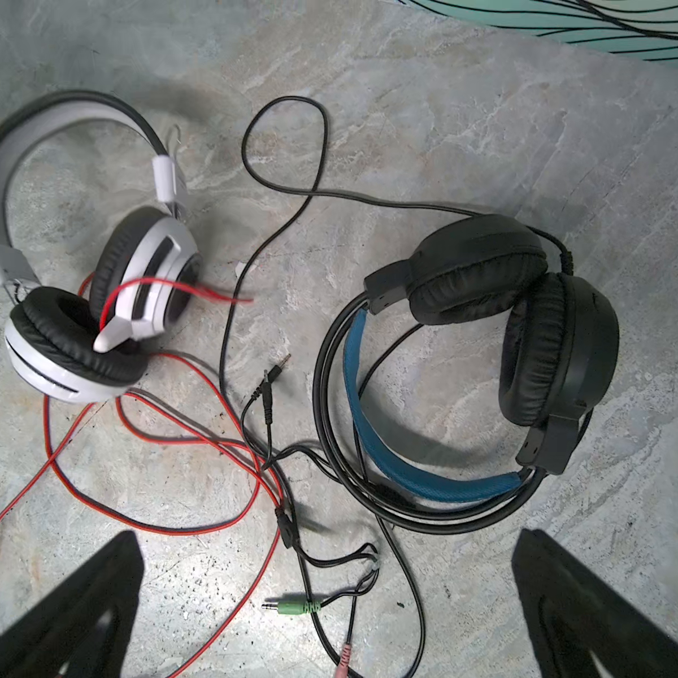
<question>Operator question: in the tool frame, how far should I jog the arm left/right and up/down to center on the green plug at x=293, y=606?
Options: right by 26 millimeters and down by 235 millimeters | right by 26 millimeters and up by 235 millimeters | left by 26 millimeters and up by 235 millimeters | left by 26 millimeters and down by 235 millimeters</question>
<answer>left by 26 millimeters and down by 235 millimeters</answer>
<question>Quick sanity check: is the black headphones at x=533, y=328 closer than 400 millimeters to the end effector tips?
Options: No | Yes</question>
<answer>Yes</answer>
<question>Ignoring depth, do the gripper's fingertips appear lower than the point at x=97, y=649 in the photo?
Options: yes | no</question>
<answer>no</answer>
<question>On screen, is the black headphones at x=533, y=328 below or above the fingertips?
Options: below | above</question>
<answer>above</answer>
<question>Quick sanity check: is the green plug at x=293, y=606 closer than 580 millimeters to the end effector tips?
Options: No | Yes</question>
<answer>Yes</answer>
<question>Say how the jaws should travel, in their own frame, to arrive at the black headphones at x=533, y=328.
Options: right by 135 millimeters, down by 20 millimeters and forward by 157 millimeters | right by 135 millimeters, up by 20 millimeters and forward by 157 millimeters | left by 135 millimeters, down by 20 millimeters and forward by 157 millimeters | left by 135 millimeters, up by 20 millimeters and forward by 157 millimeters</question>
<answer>right by 135 millimeters, down by 20 millimeters and forward by 157 millimeters</answer>
